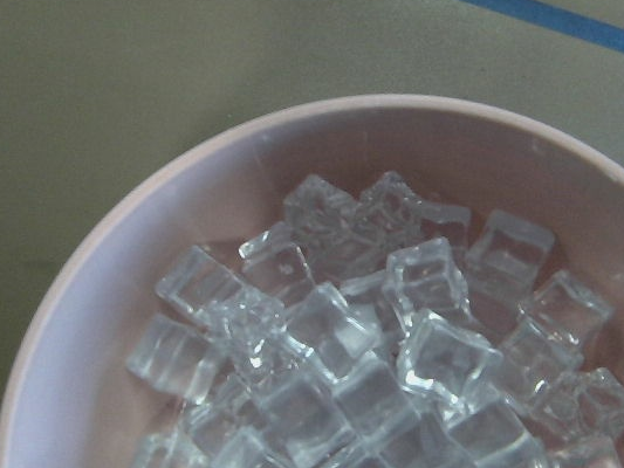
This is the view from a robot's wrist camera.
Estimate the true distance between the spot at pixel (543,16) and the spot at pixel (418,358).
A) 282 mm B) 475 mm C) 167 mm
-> C
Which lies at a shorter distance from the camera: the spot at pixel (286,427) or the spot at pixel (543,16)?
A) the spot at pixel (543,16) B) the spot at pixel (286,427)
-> B
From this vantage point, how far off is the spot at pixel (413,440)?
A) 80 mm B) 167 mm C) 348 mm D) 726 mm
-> B
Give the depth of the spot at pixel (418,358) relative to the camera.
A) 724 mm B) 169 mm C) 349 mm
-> B
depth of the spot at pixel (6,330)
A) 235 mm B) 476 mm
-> A
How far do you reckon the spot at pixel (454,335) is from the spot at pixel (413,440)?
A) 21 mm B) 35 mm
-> B
